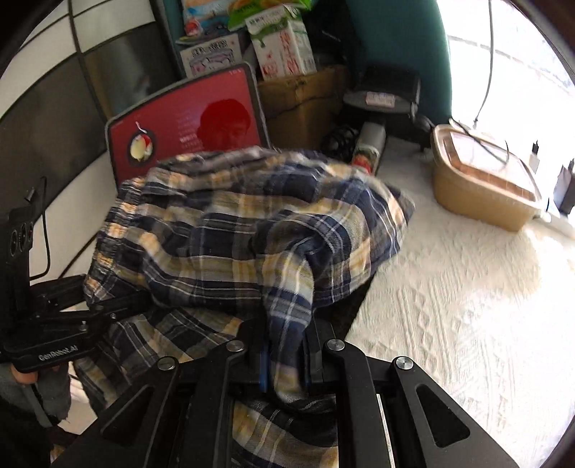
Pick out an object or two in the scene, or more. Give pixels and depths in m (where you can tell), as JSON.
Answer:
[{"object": "white textured cloth", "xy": [467, 324], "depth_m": 0.129}, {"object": "cardboard box", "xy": [302, 104], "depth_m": 0.227}, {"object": "tan lidded food container", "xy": [482, 187]}, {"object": "teal curtain", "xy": [395, 43]}, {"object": "plaid pants", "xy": [251, 230], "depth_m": 0.130}]

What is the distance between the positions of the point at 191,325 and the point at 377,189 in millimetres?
153

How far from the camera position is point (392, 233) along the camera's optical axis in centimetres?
13.2

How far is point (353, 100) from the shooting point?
20.6 centimetres

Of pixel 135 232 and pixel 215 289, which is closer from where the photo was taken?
pixel 215 289

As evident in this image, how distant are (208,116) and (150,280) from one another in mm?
218

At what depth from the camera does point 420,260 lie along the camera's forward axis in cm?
17.9

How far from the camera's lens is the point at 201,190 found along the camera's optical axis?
0.551 ft

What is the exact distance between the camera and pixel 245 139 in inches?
9.87

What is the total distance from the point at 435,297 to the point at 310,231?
135mm

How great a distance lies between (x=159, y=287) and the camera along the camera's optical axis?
0.431ft

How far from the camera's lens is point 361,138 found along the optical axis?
21.7 cm

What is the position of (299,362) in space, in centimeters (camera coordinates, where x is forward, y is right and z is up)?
(8.3, 0.6, -4.8)

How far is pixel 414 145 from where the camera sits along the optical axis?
1.020ft

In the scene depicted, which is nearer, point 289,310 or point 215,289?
point 289,310

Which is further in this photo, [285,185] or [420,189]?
[420,189]

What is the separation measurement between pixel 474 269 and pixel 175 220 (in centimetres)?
27.6

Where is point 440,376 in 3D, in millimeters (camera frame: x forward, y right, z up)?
(113, 114, -96)
